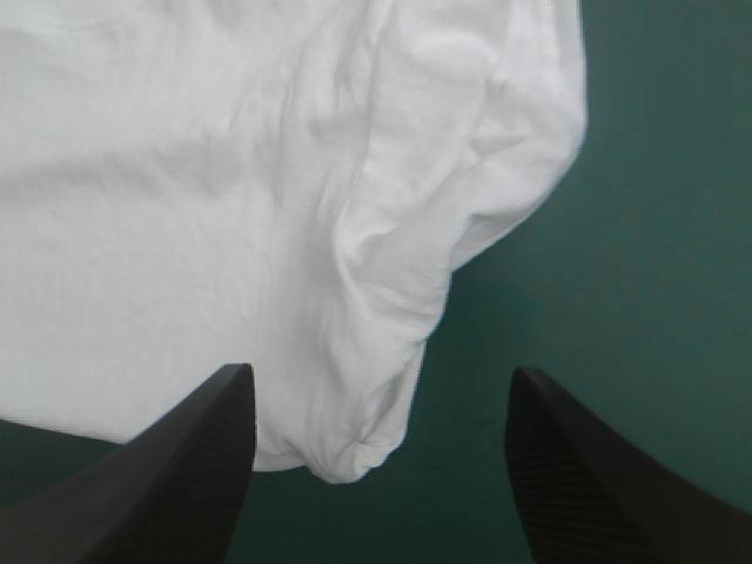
camera depth of the T-shirt near (400, 283):
24.7 cm
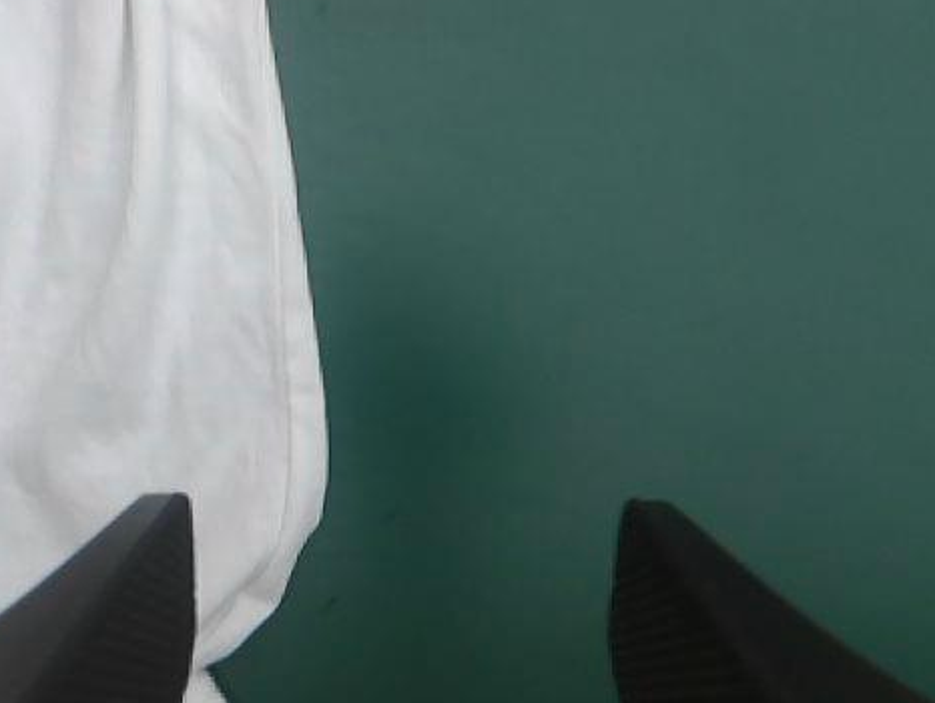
camera depth of the T-shirt near (17, 274):
27.8 cm
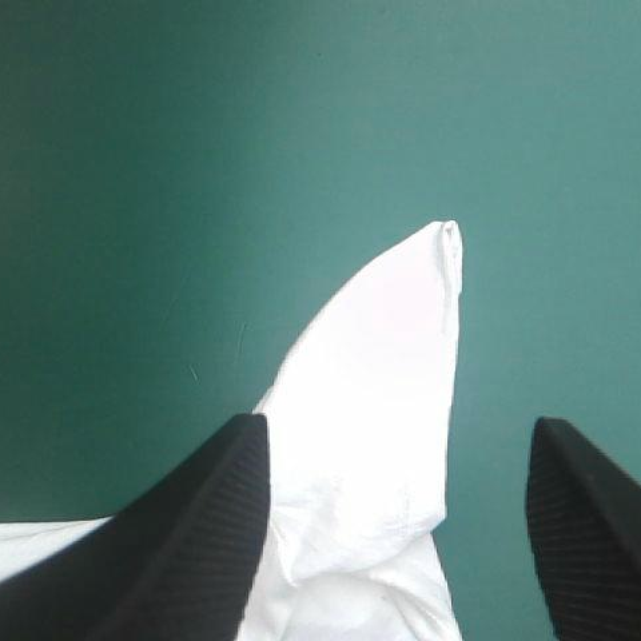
camera depth of the T-shirt near (379, 389):
35.2 cm
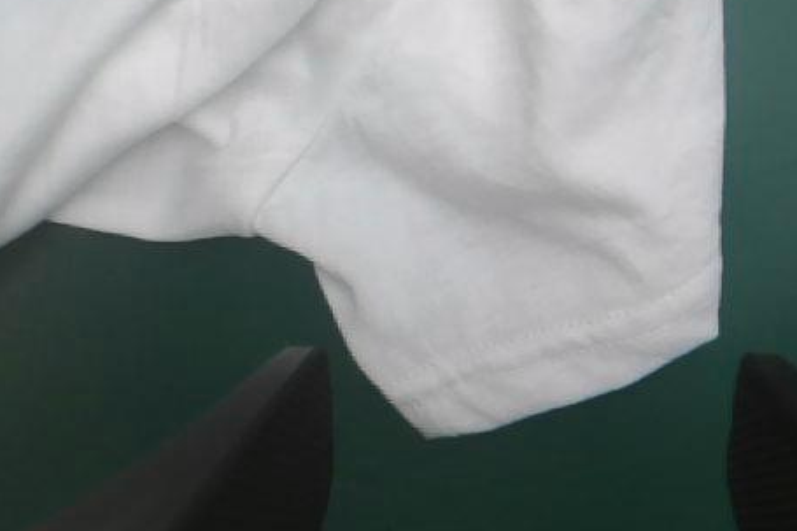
camera depth of the hemmed sleeve near (542, 193):
20.4 cm
